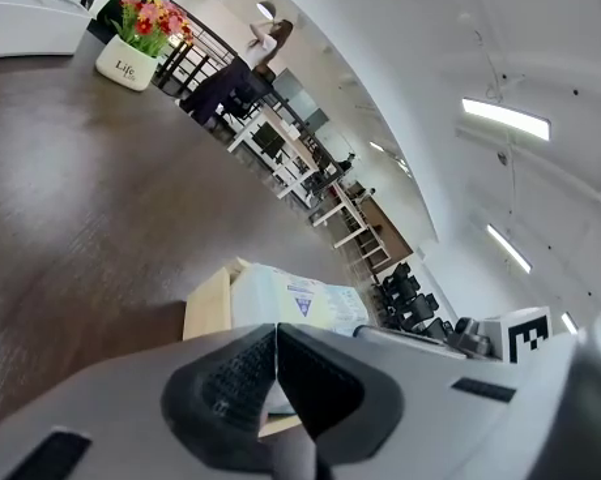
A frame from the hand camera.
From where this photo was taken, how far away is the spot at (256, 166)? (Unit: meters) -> About 2.80 m
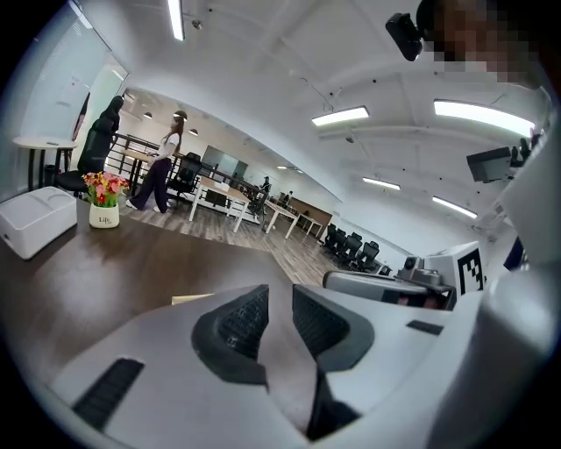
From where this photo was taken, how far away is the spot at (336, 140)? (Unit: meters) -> About 3.49 m
